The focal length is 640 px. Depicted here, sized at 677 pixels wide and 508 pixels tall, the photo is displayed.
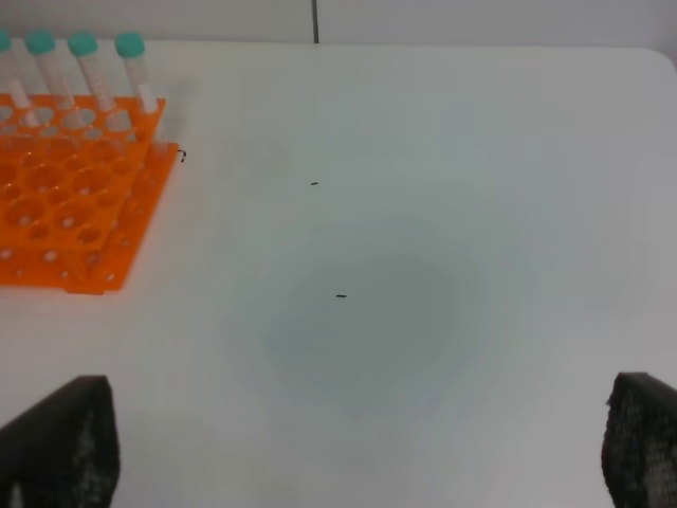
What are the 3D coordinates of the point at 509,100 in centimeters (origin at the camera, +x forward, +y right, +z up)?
(62.1, 16.8, 15.3)

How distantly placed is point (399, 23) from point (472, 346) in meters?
0.393

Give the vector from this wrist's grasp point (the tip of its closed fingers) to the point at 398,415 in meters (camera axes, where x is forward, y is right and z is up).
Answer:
(0.288, 0.035, -0.070)

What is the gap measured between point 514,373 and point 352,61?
0.394m

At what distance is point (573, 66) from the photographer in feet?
2.139

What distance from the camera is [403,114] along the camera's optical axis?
2.012 ft

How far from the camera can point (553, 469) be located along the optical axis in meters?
0.380

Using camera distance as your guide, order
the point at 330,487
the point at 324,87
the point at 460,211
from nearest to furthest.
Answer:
1. the point at 330,487
2. the point at 460,211
3. the point at 324,87

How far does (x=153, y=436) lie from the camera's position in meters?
0.406

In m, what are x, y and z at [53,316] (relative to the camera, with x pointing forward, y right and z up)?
(0.473, -0.208, -0.043)

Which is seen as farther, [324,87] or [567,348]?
[324,87]

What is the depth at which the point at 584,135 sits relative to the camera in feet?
1.902

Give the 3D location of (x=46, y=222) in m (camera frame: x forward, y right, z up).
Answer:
(0.463, -0.209, 0.025)

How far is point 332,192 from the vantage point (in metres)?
0.547

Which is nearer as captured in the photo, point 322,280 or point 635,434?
point 635,434

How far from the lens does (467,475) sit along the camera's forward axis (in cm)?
38.0

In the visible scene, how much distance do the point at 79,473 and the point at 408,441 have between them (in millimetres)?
315

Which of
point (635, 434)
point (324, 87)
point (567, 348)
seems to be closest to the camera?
point (635, 434)

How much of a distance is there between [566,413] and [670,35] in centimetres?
46.0

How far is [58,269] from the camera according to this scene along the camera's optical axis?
484 mm

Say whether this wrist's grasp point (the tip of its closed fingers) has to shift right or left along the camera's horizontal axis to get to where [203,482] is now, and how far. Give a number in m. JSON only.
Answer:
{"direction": "left", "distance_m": 0.084}

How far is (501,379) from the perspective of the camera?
1.382 feet

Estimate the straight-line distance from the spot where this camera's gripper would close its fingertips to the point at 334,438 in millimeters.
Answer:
292

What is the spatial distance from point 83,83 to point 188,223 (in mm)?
244

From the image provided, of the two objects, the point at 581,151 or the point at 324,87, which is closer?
the point at 581,151

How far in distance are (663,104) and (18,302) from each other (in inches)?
23.11

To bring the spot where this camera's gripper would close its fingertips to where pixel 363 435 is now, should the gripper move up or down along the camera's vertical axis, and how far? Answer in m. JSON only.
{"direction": "down", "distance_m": 0.080}
